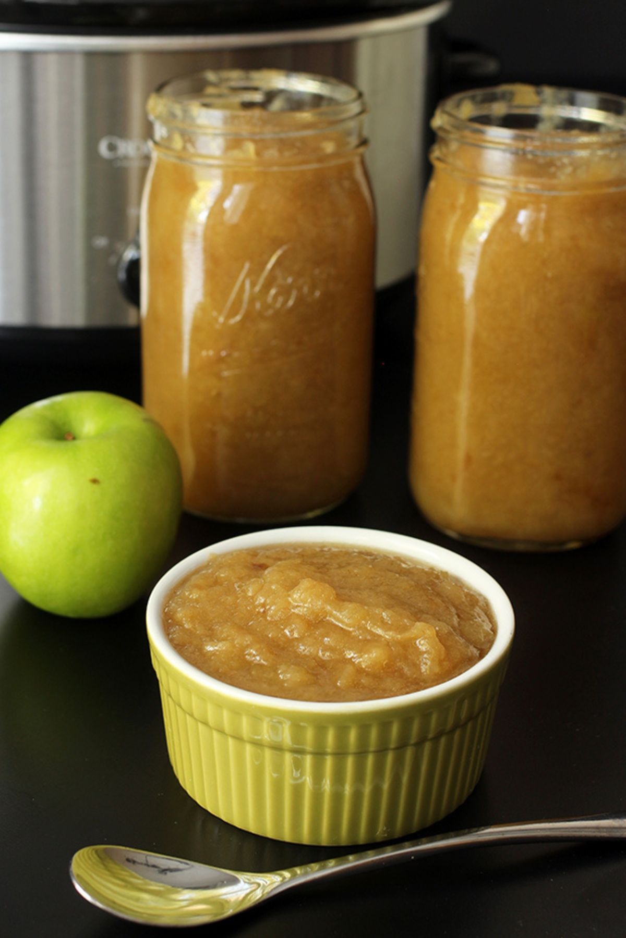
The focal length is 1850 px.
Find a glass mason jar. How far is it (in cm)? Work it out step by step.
Position in the image: (257, 291)
Endpoints: (253, 73), (265, 520)
Size in the image = sqrt((265 - 253)**2 + (520 - 73)**2) = 447 px
Real size ~ 16.1 cm
Depth = focal length * real size / size in the image = 1850 * 16.1 / 447 = 66.6 cm
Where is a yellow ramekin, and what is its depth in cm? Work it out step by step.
Position in the image: (329, 739)
Endpoints: (166, 736), (493, 717)
Size in the image = sqrt((493 - 166)**2 + (736 - 717)**2) = 328 px
Real size ~ 9.3 cm
Depth = focal length * real size / size in the image = 1850 * 9.3 / 328 = 52.5 cm
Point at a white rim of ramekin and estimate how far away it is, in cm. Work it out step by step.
Position in the image: (340, 539)
Endpoints: (145, 615), (512, 609)
Size in the image = sqrt((512 - 145)**2 + (615 - 609)**2) = 367 px
Real size ~ 11.2 cm
Depth = focal length * real size / size in the image = 1850 * 11.2 / 367 = 56.5 cm
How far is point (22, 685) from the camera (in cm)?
59.9
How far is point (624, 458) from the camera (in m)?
0.673
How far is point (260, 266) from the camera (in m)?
0.651
